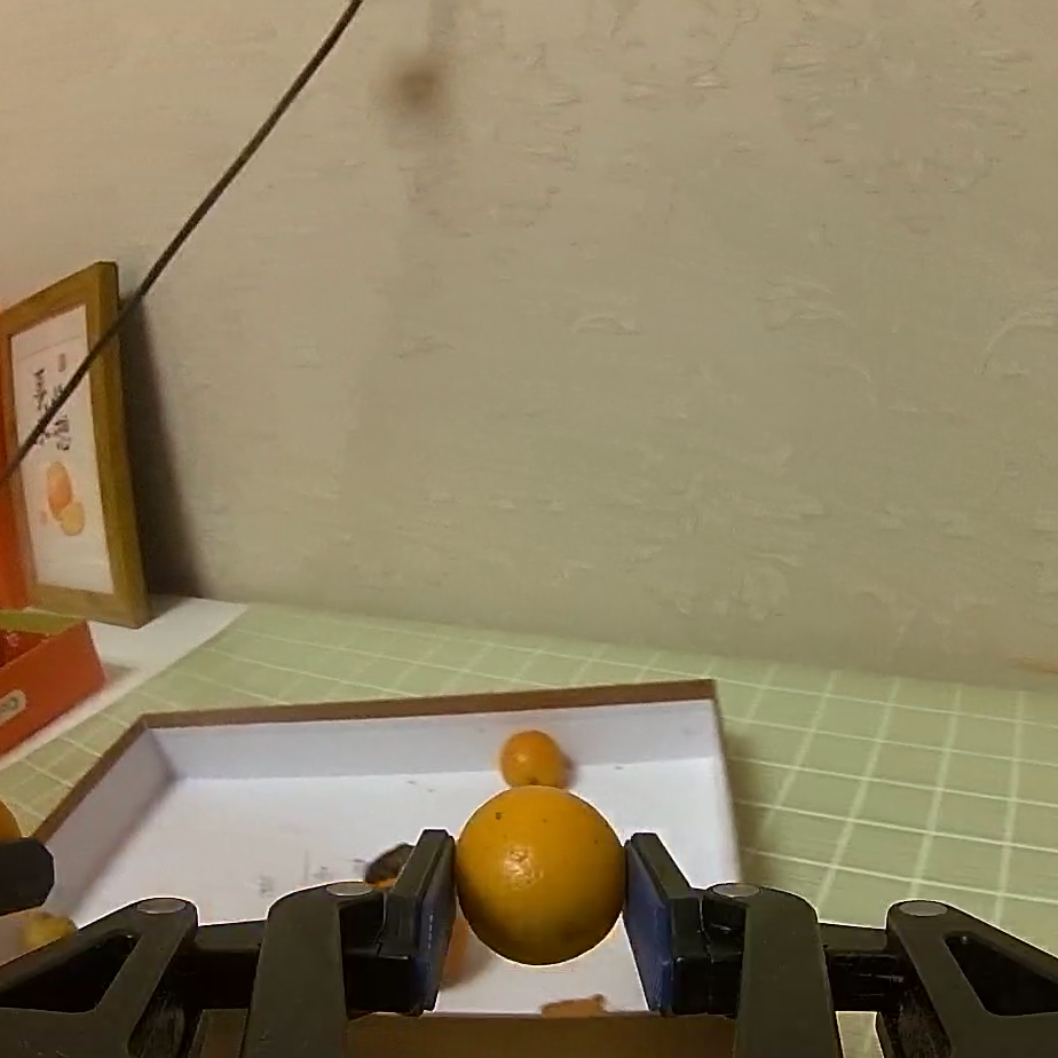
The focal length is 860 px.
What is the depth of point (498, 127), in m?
0.47
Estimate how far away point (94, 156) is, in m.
0.65
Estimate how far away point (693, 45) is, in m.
0.40
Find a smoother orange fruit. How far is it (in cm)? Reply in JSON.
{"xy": [538, 866], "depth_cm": 12.6}
